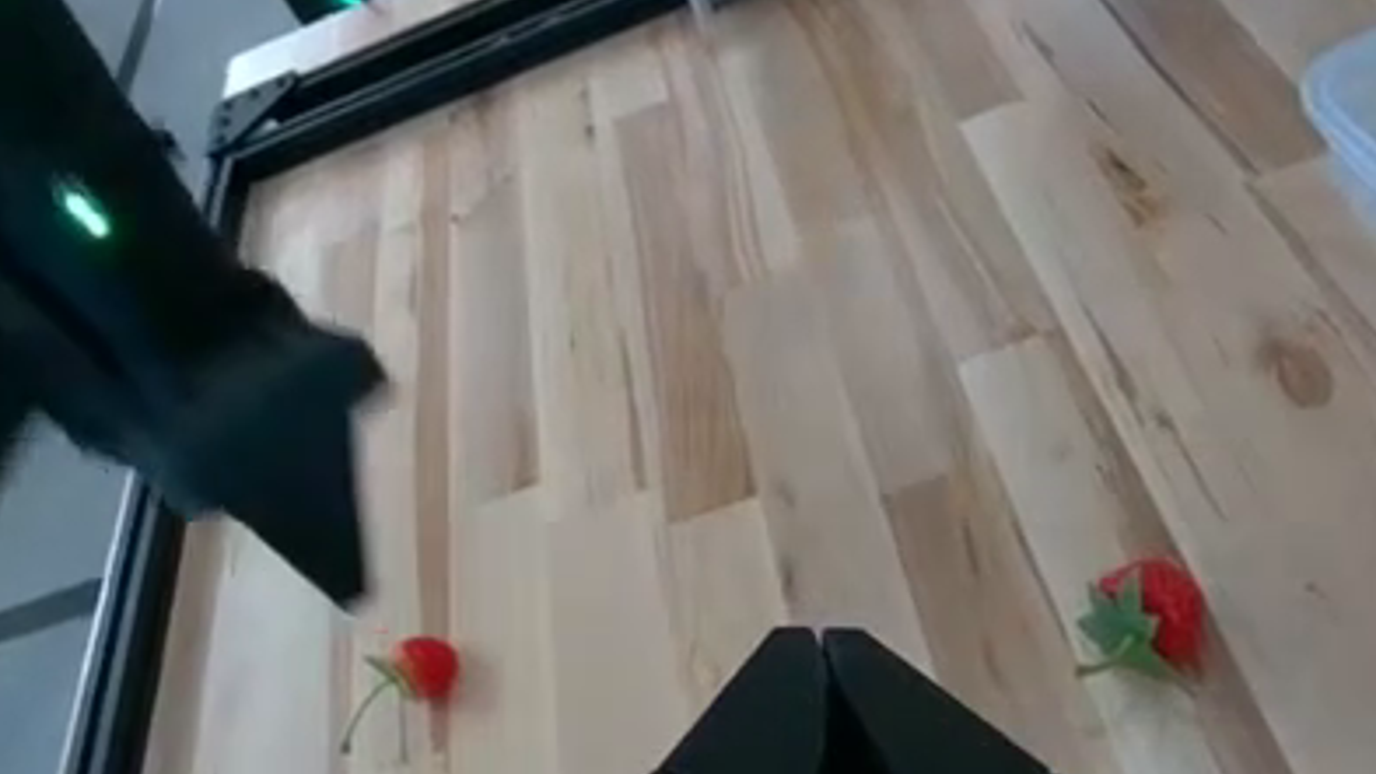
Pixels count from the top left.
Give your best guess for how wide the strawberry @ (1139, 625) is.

approximately 3.6 centimetres

